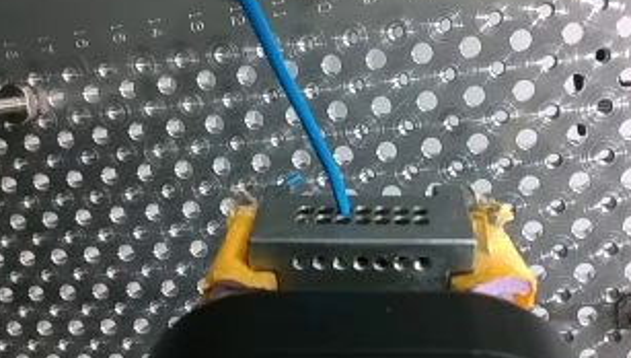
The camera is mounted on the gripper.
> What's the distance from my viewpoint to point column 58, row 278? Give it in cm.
34.2 centimetres
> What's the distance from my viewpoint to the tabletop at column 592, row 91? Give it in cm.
24.5 centimetres
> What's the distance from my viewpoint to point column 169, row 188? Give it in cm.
31.1 centimetres
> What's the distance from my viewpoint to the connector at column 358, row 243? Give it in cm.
11.5 centimetres
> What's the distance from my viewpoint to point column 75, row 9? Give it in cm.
30.4 centimetres
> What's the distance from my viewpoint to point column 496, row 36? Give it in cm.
25.1 centimetres
